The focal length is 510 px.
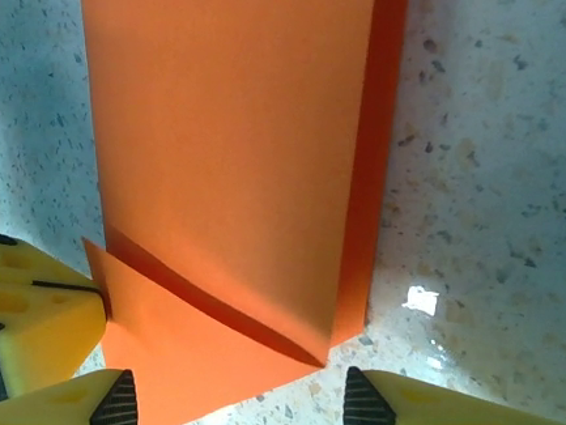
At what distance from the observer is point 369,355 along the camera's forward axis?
114 millimetres

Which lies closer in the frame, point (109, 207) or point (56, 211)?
point (109, 207)

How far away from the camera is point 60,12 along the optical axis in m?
0.16

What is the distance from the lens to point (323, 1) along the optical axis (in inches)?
3.70

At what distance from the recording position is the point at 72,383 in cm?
7.9

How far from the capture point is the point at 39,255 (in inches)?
6.34

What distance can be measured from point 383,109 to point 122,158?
82 mm

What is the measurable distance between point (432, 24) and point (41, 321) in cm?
11.8

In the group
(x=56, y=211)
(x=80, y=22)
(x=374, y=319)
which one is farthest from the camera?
(x=56, y=211)

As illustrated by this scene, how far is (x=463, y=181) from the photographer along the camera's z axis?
92 millimetres

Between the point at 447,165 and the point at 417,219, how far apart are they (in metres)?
0.01

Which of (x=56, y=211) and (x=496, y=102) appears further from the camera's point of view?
(x=56, y=211)

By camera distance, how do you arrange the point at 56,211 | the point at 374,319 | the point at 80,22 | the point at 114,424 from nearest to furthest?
the point at 114,424 → the point at 374,319 → the point at 80,22 → the point at 56,211

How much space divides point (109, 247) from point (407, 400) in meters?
0.11

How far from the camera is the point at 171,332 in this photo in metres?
0.15

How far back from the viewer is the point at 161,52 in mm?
125

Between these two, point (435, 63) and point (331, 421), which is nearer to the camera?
point (435, 63)

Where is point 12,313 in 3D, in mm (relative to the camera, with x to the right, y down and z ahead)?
(-72, 27, 131)

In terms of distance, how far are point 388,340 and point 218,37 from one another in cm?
7.5

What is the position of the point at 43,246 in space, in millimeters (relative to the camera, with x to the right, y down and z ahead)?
(-101, 14, 208)

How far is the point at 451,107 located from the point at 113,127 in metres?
0.10

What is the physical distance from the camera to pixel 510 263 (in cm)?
9.1

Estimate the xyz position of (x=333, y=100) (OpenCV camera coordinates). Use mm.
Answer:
(9, -21, 97)
